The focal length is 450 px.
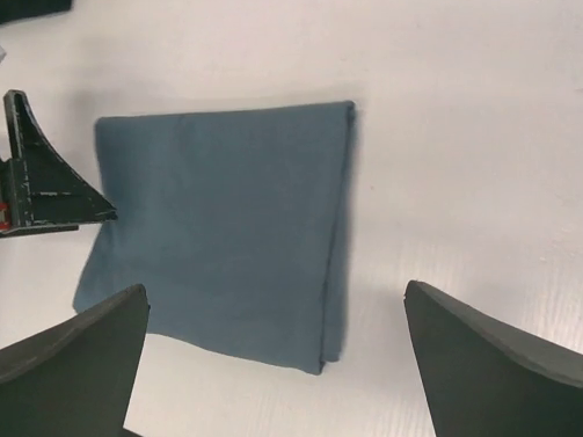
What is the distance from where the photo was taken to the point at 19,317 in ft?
1.634

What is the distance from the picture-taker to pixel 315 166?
0.389m

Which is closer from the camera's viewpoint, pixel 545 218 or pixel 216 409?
pixel 545 218

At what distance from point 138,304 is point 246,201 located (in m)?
0.274

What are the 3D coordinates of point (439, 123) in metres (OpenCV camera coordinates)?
(0.115, -0.074, 0.357)

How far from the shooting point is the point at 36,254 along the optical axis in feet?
1.650

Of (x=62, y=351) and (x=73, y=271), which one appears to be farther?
(x=73, y=271)

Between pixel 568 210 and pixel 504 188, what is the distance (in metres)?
0.043

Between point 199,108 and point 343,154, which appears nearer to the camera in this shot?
point 343,154

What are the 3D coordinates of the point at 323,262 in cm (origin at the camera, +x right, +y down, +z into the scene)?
(2.7, 3.6, 37.2)

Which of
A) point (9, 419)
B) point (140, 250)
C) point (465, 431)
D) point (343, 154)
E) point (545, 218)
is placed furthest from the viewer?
point (140, 250)

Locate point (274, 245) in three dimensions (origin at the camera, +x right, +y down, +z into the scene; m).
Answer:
(-0.015, 0.023, 0.391)

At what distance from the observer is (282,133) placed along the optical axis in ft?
1.335

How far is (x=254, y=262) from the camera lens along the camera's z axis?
15.58 inches

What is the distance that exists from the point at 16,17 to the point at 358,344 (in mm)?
577

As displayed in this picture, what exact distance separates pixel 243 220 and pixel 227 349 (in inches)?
4.52

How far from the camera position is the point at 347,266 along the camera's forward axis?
1.196 feet

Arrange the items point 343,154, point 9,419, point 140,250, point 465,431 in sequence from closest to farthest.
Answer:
point 9,419 < point 465,431 < point 343,154 < point 140,250

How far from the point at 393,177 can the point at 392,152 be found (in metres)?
0.021

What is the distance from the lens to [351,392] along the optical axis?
1.140 ft

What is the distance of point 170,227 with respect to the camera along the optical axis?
0.435 m

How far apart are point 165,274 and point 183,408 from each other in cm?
12.5

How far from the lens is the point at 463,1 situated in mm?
379
